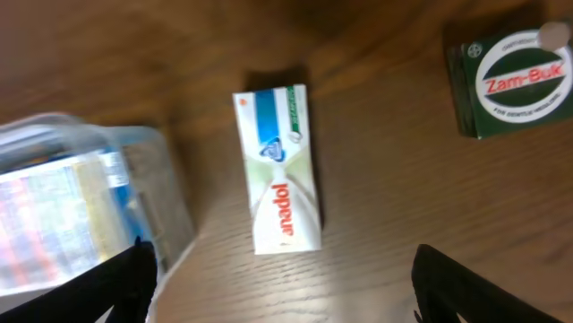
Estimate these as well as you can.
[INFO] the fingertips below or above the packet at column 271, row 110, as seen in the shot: Below
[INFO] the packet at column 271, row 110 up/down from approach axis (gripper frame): Up: 2 cm
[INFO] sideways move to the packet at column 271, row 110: Left: 1 cm
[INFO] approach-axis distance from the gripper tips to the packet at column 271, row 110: 13 cm
